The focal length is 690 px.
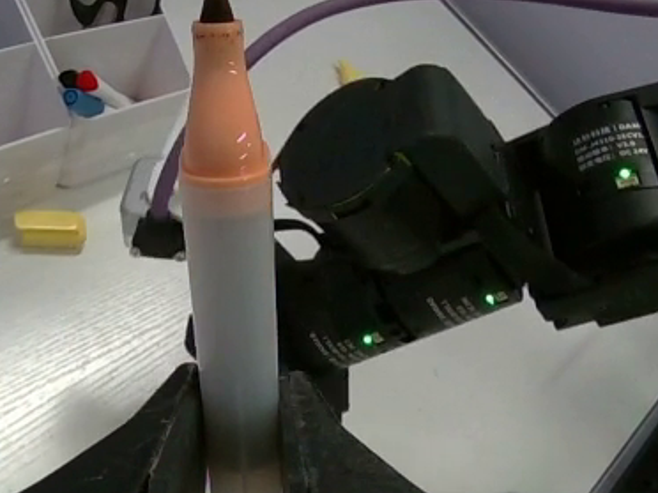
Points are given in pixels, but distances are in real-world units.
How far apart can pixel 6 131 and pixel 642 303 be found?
373 millimetres

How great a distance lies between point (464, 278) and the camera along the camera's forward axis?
29.1 centimetres

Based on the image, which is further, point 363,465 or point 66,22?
point 66,22

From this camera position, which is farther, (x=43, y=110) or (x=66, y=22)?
(x=66, y=22)

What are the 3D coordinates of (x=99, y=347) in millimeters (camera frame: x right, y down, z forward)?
(-140, 61, 409)

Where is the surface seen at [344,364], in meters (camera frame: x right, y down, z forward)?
(0.007, 0.057, 0.331)

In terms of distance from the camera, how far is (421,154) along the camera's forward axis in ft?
0.78

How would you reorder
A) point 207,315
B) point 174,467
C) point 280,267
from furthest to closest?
point 280,267 > point 207,315 > point 174,467

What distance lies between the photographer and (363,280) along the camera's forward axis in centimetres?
31.1

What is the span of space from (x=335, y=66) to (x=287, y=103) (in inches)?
3.29

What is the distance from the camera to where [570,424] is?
1.799 ft

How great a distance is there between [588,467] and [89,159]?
0.43 meters

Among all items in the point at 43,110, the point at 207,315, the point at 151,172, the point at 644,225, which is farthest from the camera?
the point at 43,110

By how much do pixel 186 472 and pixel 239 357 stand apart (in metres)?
0.03

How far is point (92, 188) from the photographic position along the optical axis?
1.535 feet

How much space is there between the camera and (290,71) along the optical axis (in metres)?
0.63

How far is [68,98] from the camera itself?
392 millimetres

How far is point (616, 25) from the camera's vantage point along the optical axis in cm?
76.2

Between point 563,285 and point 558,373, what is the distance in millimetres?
332

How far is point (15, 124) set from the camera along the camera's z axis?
1.411 feet

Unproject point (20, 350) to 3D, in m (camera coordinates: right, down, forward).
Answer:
(-0.180, 0.060, 0.385)

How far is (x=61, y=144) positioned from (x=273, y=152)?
0.19 m
